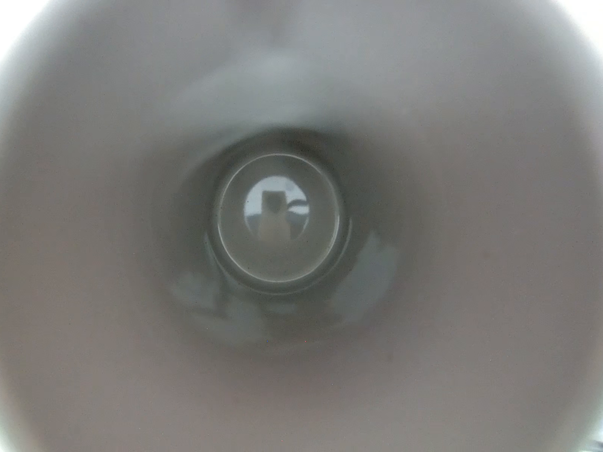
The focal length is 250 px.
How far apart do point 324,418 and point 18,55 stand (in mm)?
95

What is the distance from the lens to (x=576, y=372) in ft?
0.137

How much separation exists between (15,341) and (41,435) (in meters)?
0.016

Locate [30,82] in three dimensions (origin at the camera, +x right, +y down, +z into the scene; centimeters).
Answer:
(-4.8, -2.4, 3.9)

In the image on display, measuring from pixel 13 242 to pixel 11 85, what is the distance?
2.6cm

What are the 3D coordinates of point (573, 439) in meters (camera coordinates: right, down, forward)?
(0.045, 0.033, 0.048)

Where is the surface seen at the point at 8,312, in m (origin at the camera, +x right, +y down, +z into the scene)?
(-0.049, 0.014, 0.038)

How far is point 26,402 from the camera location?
0.127ft

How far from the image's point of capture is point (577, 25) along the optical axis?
0.202ft

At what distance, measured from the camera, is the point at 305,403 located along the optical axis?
70 mm

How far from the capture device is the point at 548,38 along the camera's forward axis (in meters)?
0.045

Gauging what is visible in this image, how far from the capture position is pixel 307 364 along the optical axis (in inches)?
3.64

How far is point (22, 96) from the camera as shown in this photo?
3.9 centimetres

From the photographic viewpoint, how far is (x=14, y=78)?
38mm

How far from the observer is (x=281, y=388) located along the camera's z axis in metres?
0.074
